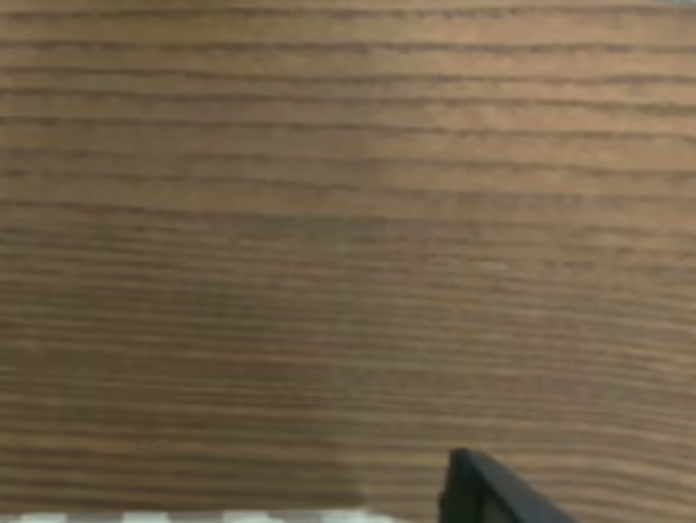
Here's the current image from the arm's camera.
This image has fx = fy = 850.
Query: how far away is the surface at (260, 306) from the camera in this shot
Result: 22.0 cm
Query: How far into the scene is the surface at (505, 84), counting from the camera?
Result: 25.3 cm
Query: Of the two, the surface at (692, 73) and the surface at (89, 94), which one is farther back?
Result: The surface at (692, 73)
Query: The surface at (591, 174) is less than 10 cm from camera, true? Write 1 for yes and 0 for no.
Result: 0
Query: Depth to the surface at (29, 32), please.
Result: 22.0 cm
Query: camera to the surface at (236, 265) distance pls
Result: 22.1 cm
